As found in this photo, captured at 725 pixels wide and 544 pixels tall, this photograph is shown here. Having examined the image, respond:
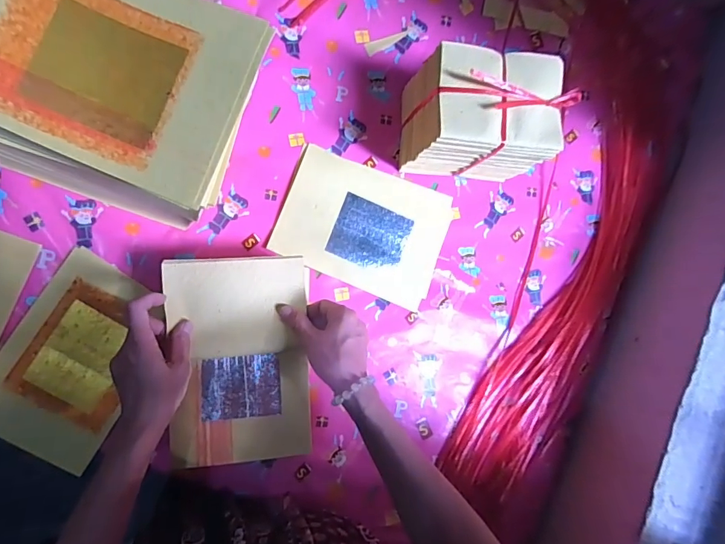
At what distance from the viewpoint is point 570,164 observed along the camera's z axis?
721 millimetres

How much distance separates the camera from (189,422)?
477 millimetres

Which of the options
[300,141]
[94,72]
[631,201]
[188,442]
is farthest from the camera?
[631,201]

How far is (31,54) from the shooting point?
316 millimetres

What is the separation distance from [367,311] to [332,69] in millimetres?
343

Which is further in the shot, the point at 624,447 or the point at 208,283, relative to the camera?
the point at 624,447

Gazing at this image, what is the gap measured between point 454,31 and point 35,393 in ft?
2.452

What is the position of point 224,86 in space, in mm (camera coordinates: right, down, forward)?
(-112, -149, 341)

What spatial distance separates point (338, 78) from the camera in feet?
2.022

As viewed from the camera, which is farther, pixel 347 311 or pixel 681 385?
pixel 681 385

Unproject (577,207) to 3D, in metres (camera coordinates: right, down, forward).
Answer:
(0.328, -0.100, 0.715)

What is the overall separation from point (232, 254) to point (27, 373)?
0.906 feet

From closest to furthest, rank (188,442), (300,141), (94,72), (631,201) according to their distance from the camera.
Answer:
(94,72) < (188,442) < (300,141) < (631,201)

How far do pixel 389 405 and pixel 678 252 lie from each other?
0.472 metres

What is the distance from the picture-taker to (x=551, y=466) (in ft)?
2.168

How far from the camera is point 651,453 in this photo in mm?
579

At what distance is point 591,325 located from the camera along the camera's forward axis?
0.690 m

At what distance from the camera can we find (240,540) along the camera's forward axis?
0.434 metres

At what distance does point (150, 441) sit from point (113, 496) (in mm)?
52

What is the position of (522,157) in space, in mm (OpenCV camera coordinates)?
(196, -144, 570)

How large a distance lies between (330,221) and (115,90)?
1.031ft

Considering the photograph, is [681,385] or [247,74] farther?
[681,385]

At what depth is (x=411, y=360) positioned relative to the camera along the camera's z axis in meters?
0.630
